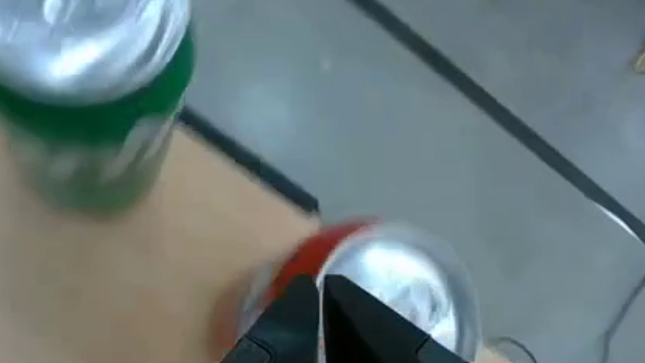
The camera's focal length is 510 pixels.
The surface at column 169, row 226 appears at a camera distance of 24.6 cm.
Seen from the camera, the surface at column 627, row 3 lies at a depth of 212.9 cm.
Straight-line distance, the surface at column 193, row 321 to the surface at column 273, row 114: 121.5 cm.
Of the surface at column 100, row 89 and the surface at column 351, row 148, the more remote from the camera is the surface at column 351, row 148.
